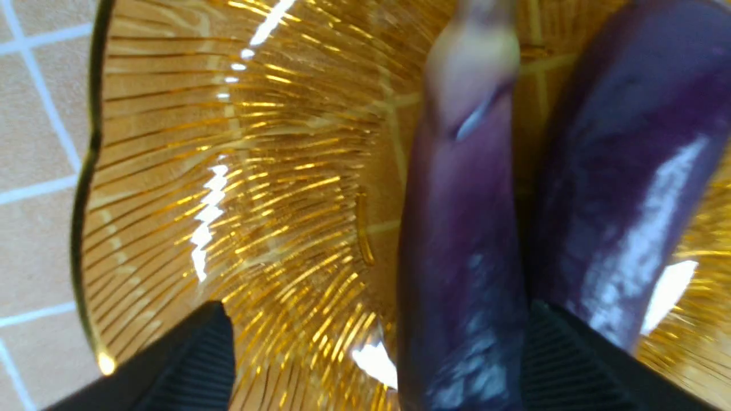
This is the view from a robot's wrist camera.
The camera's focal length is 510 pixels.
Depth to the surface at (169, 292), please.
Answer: 0.15m or so.
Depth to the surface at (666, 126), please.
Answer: 0.12m or so.
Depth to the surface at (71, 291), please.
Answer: 0.17m or so.
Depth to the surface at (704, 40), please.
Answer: 0.12m or so.
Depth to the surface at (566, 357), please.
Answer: 0.10m or so.
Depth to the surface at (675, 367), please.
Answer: 0.20m or so.
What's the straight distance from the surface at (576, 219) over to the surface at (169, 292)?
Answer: Looks like 0.11m.
